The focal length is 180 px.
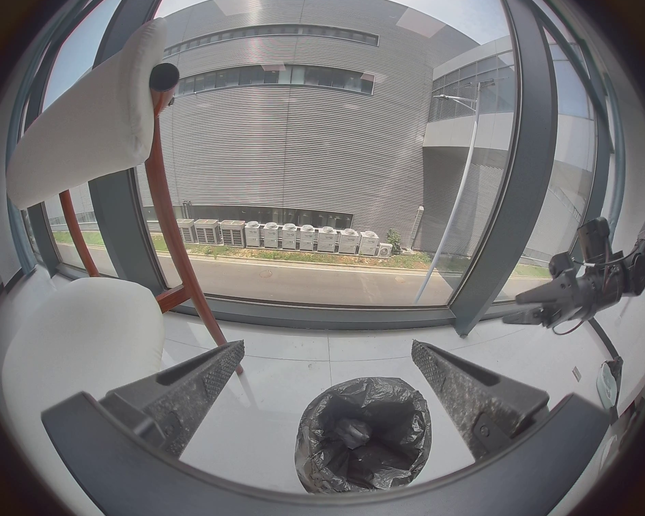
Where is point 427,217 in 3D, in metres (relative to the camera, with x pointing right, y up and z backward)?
(0.366, 0.143, -0.558)

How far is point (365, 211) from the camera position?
54.3 centimetres

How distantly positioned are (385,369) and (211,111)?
3.299 feet

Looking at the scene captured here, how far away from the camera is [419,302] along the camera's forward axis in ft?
2.507

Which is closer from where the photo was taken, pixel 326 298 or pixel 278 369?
pixel 278 369

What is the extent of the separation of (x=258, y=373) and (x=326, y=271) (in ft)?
1.392

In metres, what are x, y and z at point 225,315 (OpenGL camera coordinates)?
(-0.384, -0.230, -0.632)

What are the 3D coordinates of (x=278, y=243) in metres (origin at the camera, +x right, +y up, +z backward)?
(-0.145, 0.050, -0.582)

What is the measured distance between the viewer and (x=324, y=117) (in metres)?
0.401

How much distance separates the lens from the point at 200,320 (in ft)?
2.039

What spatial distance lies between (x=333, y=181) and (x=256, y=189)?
230mm

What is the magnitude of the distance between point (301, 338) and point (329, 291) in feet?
0.690

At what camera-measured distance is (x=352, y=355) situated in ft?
1.968

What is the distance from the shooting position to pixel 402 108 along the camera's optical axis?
15.10 inches

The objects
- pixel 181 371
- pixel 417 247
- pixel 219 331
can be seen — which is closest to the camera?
pixel 181 371

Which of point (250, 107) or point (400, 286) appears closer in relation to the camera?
point (250, 107)

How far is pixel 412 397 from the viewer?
0.276m

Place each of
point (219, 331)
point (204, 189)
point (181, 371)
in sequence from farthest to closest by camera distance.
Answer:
point (204, 189) > point (219, 331) > point (181, 371)

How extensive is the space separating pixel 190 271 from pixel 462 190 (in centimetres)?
79.5

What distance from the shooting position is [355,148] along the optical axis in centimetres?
44.8

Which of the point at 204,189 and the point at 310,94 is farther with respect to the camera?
the point at 204,189

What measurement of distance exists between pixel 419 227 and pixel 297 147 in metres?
0.479

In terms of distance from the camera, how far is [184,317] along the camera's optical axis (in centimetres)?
61.3
